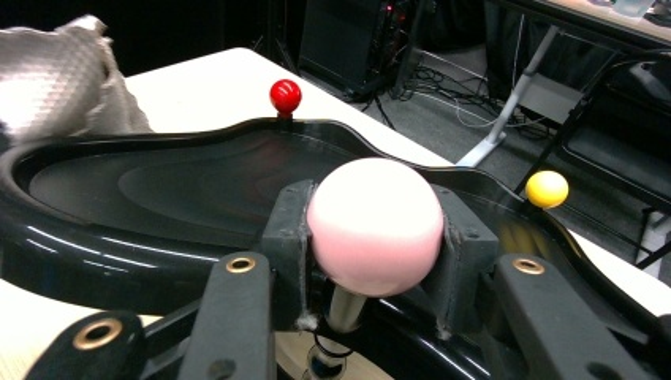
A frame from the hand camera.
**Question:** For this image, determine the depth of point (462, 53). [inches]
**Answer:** About 81.2 in from the camera.

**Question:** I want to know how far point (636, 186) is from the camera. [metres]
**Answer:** It's roughly 0.970 m from the lens.

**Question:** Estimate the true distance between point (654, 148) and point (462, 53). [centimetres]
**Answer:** Somewhere around 127.9 cm.

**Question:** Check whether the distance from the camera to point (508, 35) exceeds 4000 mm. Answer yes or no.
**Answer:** no

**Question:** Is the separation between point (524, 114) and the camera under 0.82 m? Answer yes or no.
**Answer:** no

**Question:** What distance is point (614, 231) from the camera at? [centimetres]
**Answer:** 138.0 cm from the camera.

